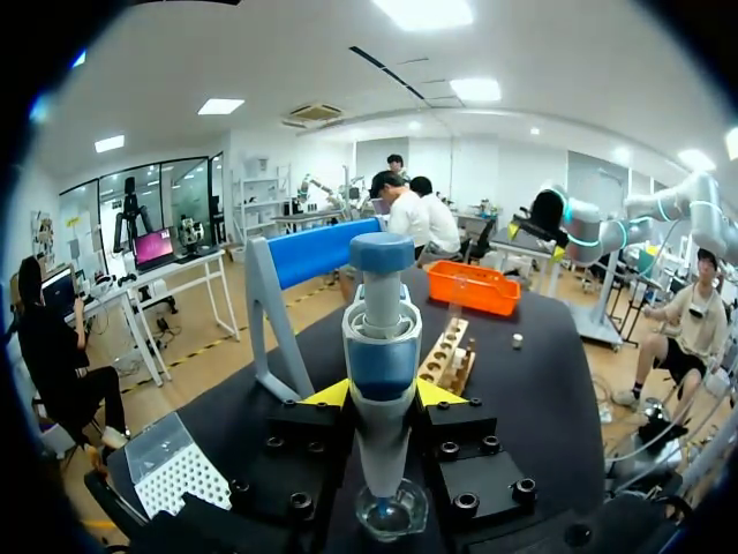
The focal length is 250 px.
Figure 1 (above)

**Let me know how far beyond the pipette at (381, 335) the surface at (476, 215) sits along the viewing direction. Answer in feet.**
~12.8 feet

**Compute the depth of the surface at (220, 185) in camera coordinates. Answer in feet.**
~14.1 feet

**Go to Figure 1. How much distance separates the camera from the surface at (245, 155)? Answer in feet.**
~12.3 feet

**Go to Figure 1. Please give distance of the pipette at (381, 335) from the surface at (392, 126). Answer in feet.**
~17.6 feet

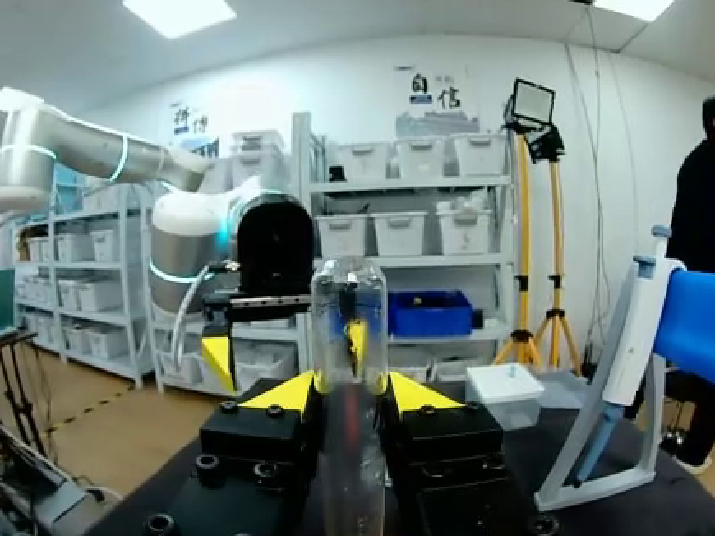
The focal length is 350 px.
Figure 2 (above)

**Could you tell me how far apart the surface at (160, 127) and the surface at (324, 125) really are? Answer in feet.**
~5.2 feet

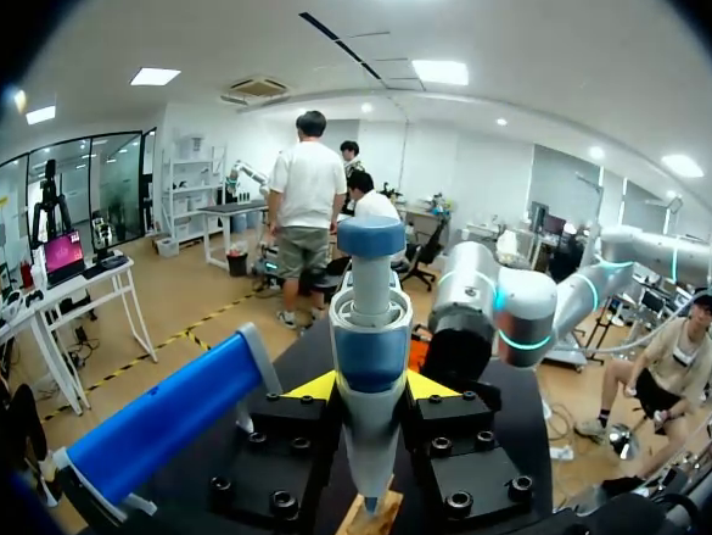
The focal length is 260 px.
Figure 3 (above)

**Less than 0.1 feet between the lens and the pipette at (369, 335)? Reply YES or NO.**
NO

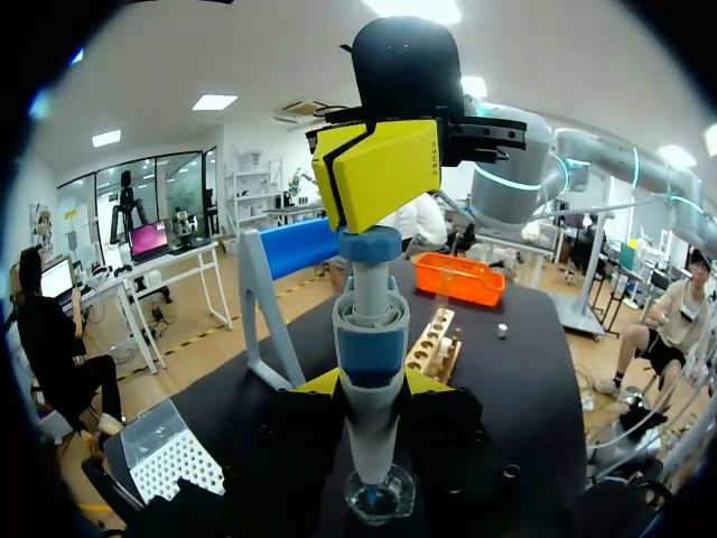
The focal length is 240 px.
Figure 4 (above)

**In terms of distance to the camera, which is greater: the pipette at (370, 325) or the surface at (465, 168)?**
the surface at (465, 168)

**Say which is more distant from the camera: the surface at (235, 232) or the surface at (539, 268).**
the surface at (235, 232)

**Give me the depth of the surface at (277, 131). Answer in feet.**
~13.8 feet

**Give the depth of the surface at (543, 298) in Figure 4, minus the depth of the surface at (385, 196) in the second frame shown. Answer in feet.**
-4.9 feet

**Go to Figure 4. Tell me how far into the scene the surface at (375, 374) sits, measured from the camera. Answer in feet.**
~0.3 feet

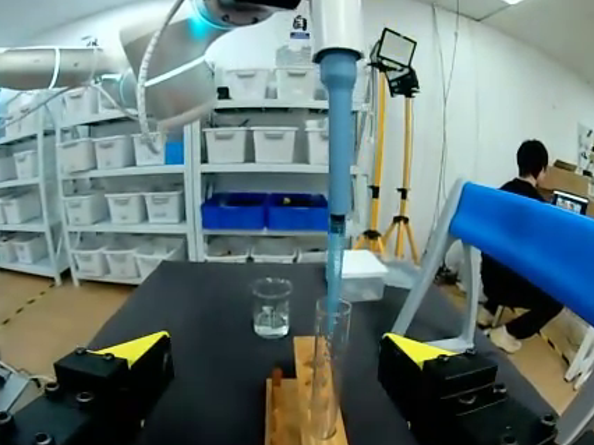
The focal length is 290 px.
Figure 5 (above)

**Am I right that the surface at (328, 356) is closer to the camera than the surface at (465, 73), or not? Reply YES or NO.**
YES

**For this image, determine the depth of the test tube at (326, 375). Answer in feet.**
~0.5 feet

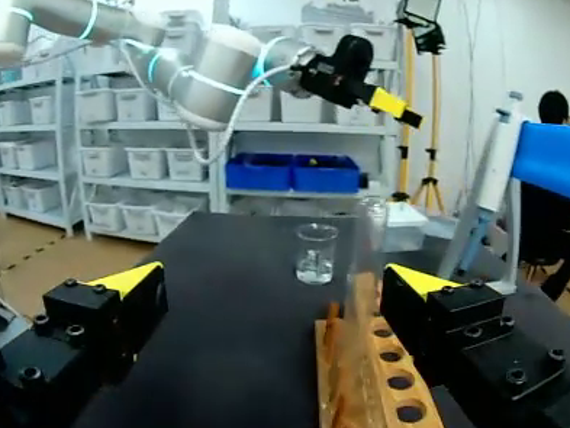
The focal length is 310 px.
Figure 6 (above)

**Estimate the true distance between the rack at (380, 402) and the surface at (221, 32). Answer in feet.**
~1.6 feet

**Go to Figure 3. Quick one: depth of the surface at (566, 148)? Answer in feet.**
~10.5 feet

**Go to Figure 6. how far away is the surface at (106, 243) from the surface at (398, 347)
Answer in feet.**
~8.0 feet

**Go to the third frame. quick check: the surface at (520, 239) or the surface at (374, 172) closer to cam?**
the surface at (520, 239)

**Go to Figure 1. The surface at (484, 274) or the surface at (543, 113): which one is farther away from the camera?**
the surface at (543, 113)

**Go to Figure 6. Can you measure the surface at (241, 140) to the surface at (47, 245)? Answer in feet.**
~6.2 feet

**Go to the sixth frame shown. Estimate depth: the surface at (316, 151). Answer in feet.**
~7.8 feet

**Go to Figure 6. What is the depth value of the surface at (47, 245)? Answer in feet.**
~6.4 feet

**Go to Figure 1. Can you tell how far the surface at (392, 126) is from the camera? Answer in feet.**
~14.0 feet

